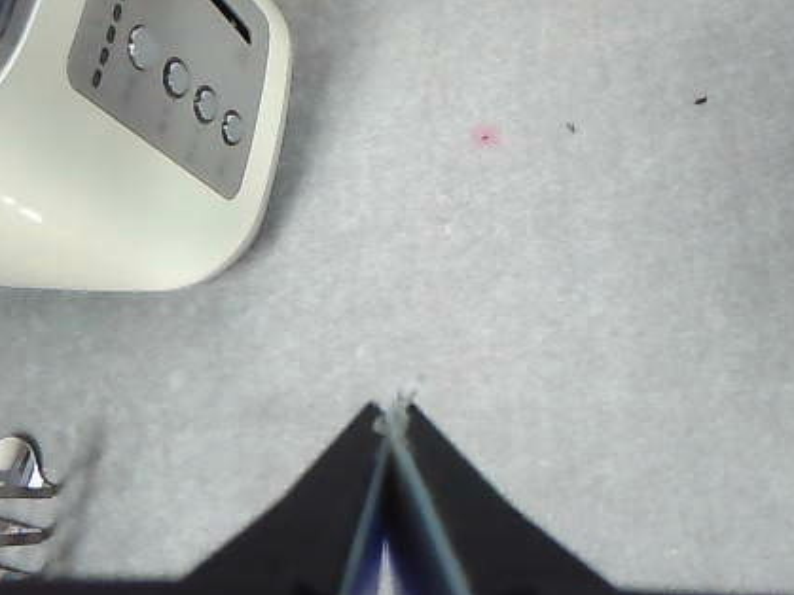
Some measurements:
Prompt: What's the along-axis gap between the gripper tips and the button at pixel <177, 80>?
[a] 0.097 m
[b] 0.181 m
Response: b

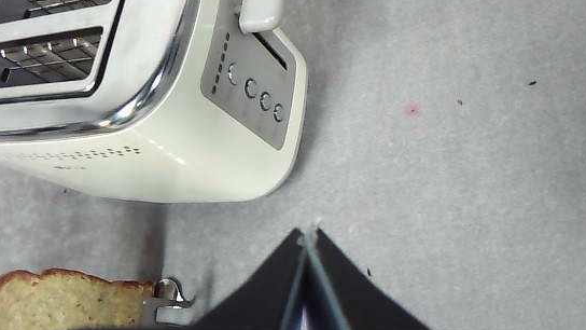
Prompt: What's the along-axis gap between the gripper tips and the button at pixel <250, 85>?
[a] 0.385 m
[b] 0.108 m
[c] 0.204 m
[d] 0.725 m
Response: c

